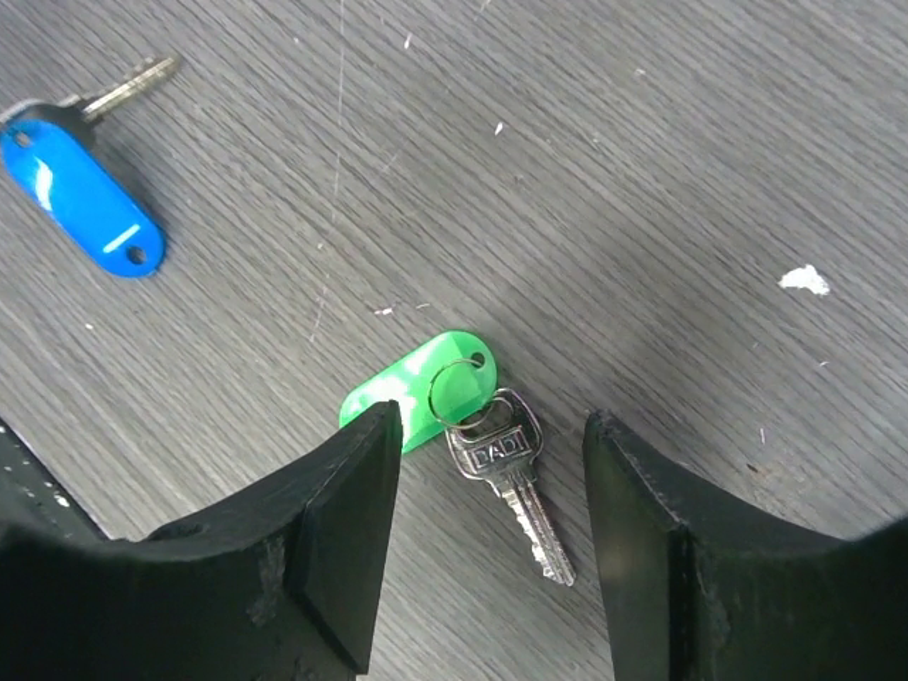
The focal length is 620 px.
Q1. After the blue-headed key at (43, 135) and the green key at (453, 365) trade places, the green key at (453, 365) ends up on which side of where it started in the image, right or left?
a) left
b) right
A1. a

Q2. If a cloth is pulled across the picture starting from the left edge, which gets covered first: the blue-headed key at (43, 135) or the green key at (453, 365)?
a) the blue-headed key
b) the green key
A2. a

